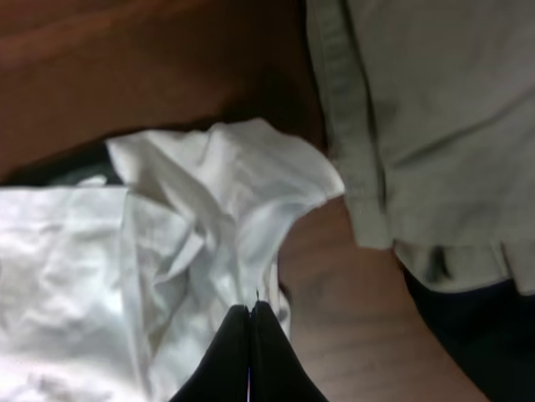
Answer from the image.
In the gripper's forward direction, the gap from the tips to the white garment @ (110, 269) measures eleven centimetres.
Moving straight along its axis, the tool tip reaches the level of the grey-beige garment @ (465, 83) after ten centimetres.
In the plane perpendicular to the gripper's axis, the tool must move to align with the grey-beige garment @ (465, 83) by ten centimetres right and five centimetres up.
